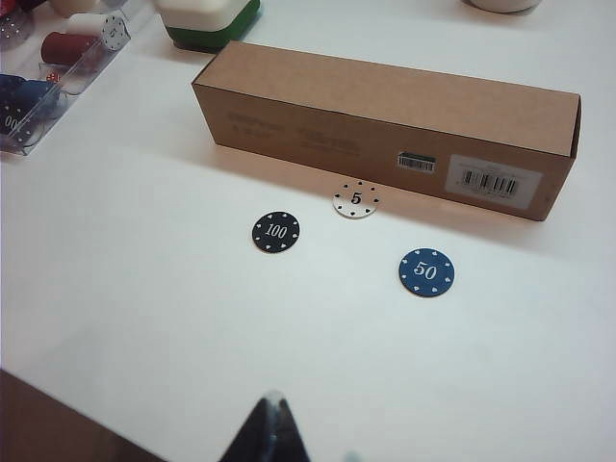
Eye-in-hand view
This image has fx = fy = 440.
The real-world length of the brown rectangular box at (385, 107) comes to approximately 28.7 cm.
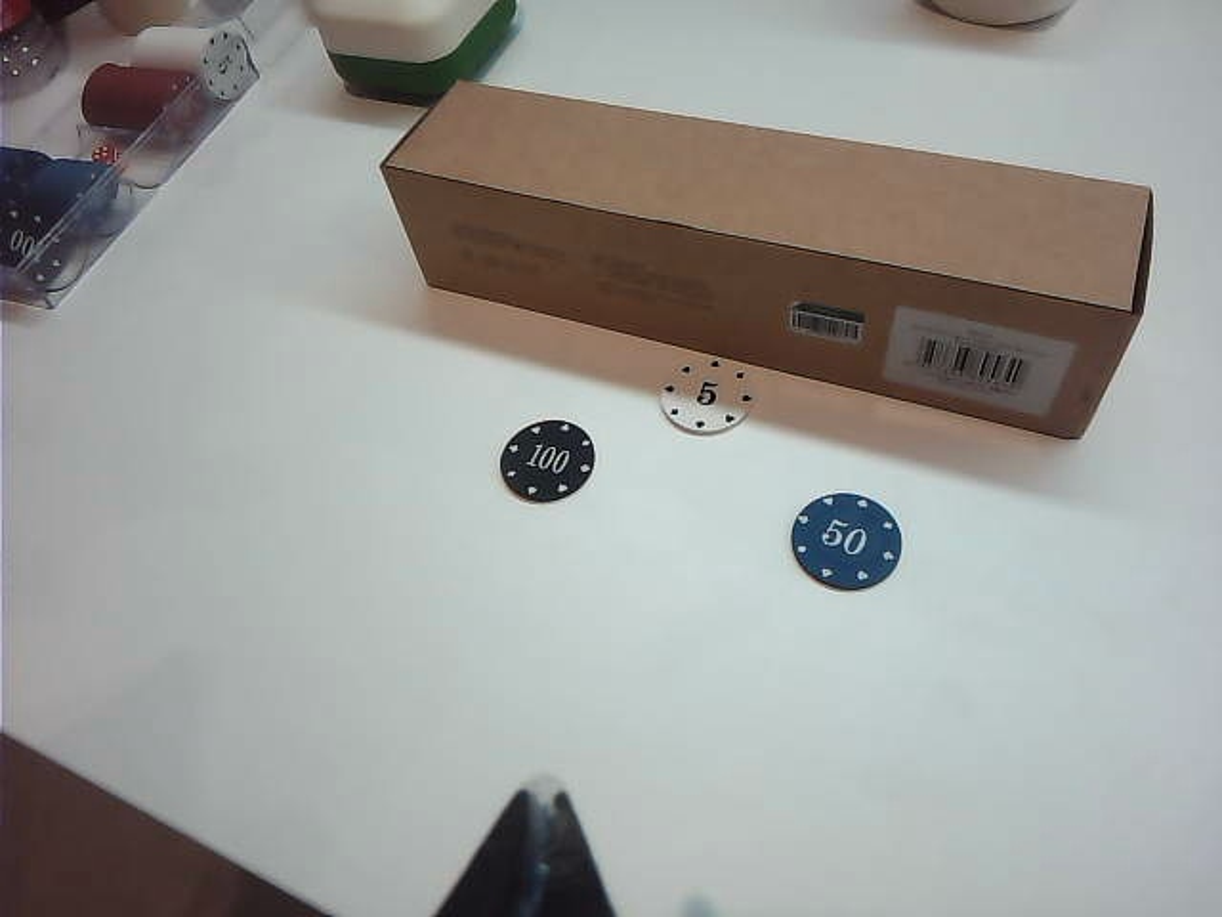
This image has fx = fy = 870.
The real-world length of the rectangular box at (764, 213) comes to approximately 28.9 cm.
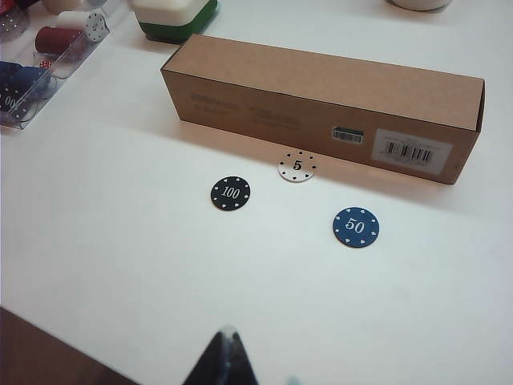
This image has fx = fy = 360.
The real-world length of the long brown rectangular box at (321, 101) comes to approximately 28.8 cm.
